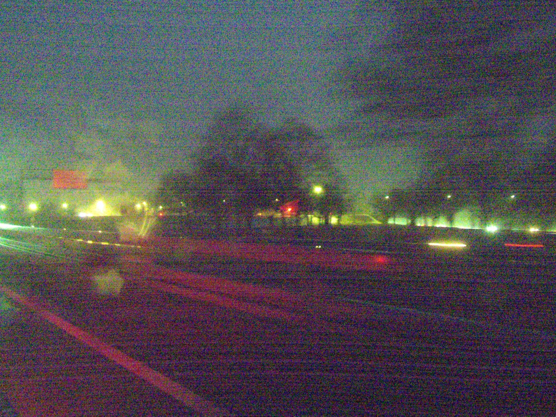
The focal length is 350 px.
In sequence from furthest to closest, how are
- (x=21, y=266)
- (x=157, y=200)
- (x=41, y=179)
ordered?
(x=157, y=200), (x=41, y=179), (x=21, y=266)

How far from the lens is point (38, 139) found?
41483 mm

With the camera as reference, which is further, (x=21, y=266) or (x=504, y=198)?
(x=21, y=266)

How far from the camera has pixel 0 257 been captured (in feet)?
40.7

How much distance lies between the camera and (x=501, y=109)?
7569 mm

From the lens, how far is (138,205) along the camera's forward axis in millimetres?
47278

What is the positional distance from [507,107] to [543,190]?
3325 cm

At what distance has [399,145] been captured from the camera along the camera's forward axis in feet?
28.1

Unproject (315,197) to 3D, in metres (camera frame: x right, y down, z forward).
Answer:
(3.92, -1.18, 37.22)

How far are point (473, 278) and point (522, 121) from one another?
13.7ft

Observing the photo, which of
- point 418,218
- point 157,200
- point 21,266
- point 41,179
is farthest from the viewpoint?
point 418,218

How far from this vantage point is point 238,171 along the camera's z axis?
3737 cm

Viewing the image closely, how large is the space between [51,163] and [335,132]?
45.2 m

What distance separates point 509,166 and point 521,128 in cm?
79

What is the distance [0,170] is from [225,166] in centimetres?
2735

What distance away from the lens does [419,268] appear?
37.3 ft

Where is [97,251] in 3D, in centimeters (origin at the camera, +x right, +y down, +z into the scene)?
(-808, 184, 1500)

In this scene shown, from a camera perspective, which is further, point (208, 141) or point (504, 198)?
point (208, 141)

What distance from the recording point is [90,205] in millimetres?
44706

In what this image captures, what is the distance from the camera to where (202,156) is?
36581mm

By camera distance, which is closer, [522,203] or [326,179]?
[326,179]

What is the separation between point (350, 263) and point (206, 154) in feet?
84.8

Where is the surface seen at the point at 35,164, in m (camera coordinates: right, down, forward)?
(-30.45, -5.38, 41.63)
